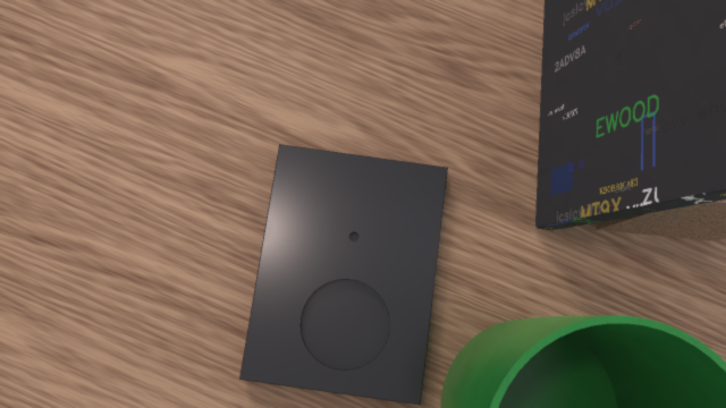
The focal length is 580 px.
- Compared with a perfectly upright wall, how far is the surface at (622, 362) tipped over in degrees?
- 2 deg
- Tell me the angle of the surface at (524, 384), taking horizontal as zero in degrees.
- 0 deg
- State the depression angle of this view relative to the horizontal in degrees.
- 80 deg
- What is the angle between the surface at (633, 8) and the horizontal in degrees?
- 75 deg
